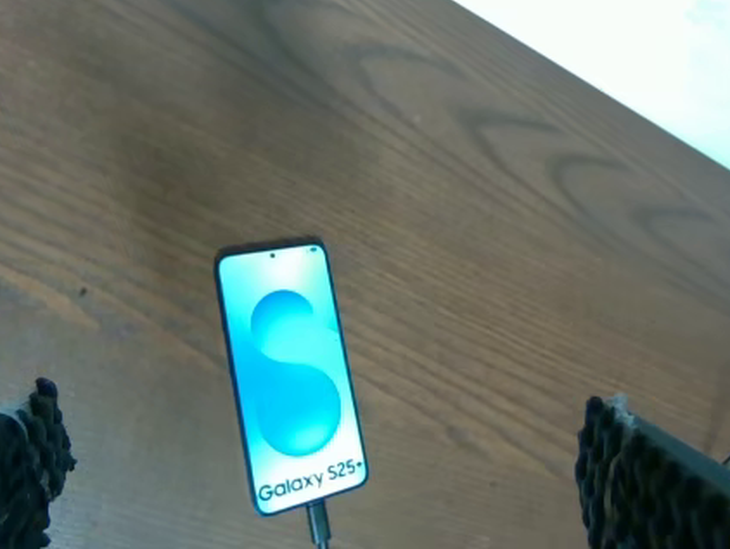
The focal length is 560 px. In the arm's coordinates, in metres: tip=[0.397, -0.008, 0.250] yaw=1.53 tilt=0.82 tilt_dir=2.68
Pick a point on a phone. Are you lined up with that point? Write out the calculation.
Phone: at (279, 307)
Where the gripper would land, going straight down: (148, 405)
Error right in the image ≈ 0.074 m
Error up in the image ≈ 0.060 m
Image right, in the arm's axes = (cos(yaw), sin(yaw)) = (cos(1.53), sin(1.53)) = (0.041, 0.999)
Image up, in the arm's axes = (-sin(yaw), cos(yaw)) = (-0.999, 0.041)
Move = error right × image right + error up × image up = 0.074 × (0.041, 0.999) + 0.060 × (-0.999, 0.041) = (-0.057, 0.076) m
New position = tip + move = (0.397, -0.008) + (-0.057, 0.076) = (0.340, 0.068) m
Length of the move = √((-0.057)² + 0.076²) = 0.095 m
Lined up (within 0.02 m)? 0.095 ≥ 0.02, so no
